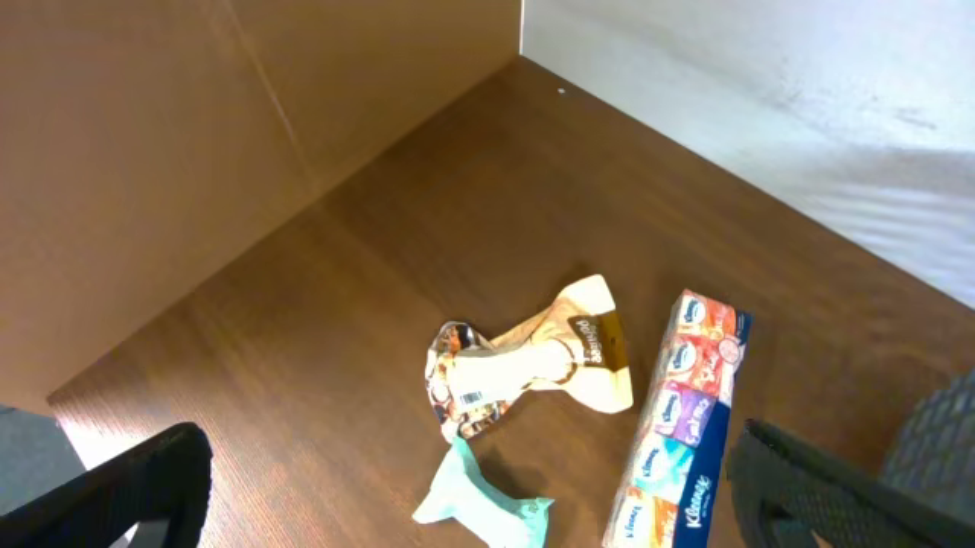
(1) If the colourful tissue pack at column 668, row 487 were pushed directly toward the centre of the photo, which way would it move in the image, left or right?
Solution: left
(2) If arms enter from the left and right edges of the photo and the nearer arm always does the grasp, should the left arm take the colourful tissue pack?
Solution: no
